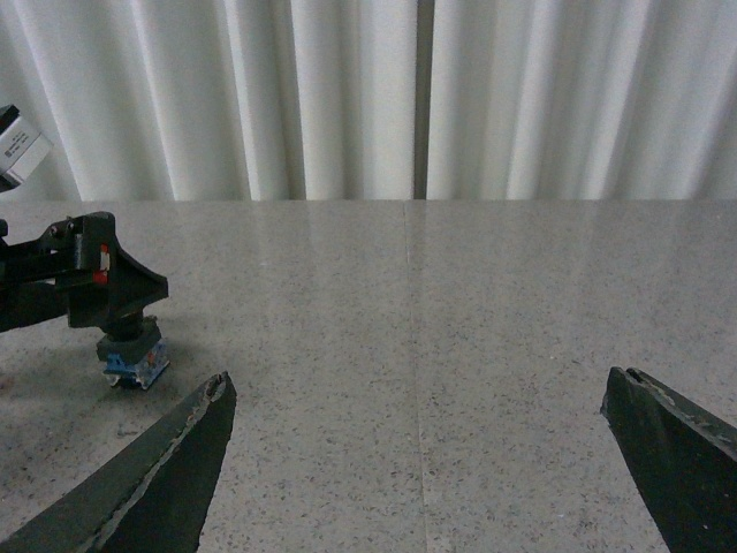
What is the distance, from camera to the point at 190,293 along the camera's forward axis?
443 millimetres

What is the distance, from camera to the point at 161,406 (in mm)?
315

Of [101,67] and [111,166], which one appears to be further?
[111,166]

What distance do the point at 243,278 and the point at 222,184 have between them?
0.292 meters

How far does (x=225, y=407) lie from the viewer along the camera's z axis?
0.095 metres

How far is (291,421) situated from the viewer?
304mm

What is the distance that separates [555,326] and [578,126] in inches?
14.88

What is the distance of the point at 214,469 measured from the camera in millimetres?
90

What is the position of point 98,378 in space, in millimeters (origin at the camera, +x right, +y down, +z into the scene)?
(-202, 72, 339)

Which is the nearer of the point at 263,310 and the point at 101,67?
the point at 263,310

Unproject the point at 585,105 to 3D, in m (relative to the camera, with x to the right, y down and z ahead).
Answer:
(0.297, -0.242, 0.623)

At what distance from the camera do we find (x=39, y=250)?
0.260 metres

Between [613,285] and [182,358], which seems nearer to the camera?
[182,358]

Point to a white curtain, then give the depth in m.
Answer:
(347,104), 0.633 m

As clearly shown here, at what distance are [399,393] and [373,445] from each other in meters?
0.049

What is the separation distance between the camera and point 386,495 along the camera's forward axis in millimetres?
257

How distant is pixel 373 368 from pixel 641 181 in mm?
564

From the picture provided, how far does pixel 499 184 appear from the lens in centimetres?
67.7
